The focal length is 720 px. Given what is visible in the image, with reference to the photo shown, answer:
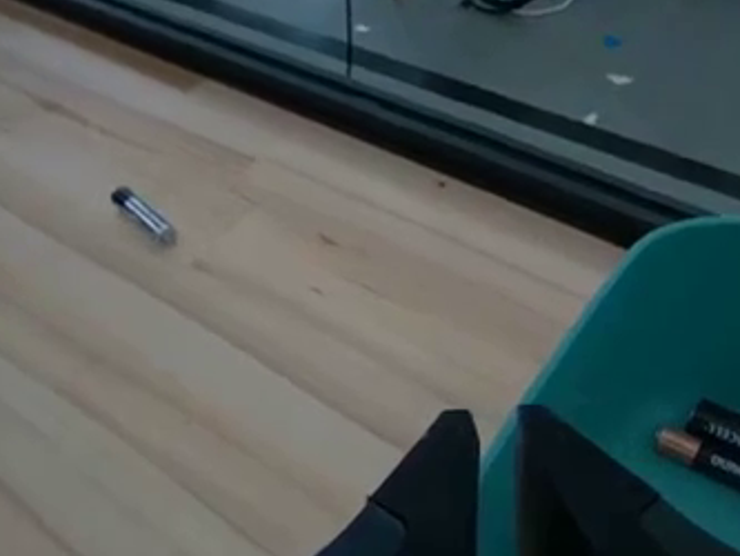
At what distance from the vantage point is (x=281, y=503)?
0.250 meters

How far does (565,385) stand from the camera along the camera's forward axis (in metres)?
0.190

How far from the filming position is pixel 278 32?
2072 mm

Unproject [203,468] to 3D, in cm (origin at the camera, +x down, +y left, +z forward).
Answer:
(6.9, 6.0, 26.3)

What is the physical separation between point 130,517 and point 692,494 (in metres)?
0.193

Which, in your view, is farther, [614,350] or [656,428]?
[656,428]

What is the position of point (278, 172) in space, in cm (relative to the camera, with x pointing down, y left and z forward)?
(-5.2, 4.5, 36.7)

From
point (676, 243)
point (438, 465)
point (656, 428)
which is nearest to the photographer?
point (438, 465)

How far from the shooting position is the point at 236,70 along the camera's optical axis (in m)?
0.411

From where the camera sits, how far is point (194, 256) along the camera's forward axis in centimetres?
33.5

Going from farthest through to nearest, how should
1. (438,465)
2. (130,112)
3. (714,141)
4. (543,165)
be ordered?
(714,141), (130,112), (543,165), (438,465)

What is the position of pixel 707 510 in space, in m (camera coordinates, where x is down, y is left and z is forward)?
(0.076, -0.111, 0.228)

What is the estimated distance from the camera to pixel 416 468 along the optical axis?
0.266 ft

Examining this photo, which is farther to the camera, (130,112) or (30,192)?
(130,112)

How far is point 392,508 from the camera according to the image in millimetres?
71

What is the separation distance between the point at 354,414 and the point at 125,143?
0.707ft

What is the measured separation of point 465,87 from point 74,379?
64.03 inches

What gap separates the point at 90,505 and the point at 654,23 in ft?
6.498

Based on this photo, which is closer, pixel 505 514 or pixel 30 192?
pixel 505 514

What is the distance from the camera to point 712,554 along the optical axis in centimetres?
6.0

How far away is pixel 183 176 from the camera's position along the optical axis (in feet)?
1.222

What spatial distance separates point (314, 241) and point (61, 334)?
116mm

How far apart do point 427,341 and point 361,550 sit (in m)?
0.227
